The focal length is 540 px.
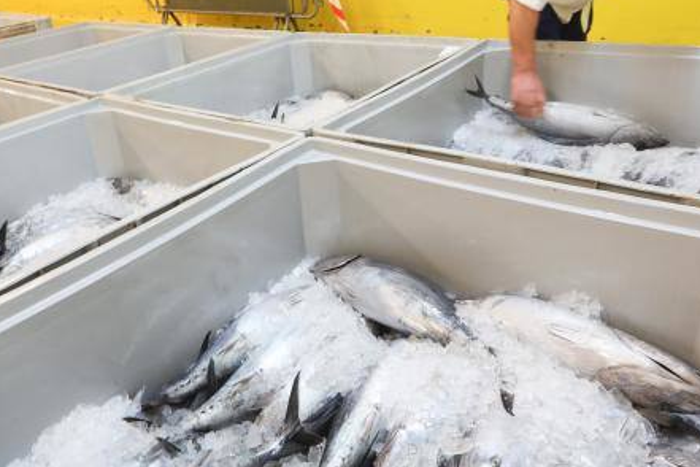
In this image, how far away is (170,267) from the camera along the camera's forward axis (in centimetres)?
113

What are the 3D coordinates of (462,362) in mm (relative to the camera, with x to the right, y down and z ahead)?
(217, 251, 1150)

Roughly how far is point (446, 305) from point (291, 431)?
0.43m

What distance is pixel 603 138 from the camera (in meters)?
1.90

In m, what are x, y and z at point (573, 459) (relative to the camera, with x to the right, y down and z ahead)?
(0.36, 0.36, 0.98)

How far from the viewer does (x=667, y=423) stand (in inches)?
41.5

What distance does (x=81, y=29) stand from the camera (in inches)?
125

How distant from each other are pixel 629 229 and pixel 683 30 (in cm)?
240

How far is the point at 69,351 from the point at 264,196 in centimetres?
55

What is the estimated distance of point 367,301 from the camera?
4.29ft

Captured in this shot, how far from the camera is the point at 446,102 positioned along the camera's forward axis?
6.48 ft

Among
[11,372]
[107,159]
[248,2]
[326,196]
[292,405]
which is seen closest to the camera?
[11,372]

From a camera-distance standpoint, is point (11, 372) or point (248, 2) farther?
point (248, 2)

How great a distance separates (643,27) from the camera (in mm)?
3006

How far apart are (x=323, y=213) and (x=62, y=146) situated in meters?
1.02

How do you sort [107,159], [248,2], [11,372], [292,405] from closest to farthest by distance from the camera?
[11,372] → [292,405] → [107,159] → [248,2]

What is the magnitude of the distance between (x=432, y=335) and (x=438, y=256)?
22 centimetres

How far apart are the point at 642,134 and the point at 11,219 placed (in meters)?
2.12

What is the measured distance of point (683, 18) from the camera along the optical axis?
289 centimetres

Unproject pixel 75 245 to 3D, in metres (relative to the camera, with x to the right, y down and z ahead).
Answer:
(-0.54, 0.02, 1.01)

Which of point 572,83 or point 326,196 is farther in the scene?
point 572,83

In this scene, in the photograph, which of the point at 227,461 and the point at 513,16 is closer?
the point at 227,461

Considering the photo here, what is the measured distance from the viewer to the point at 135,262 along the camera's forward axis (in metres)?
1.06
